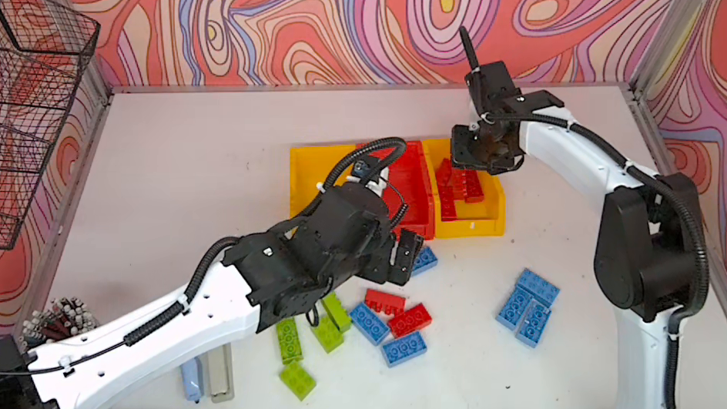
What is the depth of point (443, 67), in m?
1.263
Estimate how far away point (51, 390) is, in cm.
41.4
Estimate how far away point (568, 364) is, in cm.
88.4
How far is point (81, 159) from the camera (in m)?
1.177
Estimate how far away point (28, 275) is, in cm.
99.1
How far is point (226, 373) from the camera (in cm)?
82.7
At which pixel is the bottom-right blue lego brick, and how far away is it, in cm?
(532, 326), 88.3 cm
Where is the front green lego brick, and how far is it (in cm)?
(302, 383), 83.2 cm
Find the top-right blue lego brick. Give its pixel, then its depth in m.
(532, 286), 0.926 m
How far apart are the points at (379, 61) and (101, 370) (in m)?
0.924
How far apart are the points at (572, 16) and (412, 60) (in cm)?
34.1
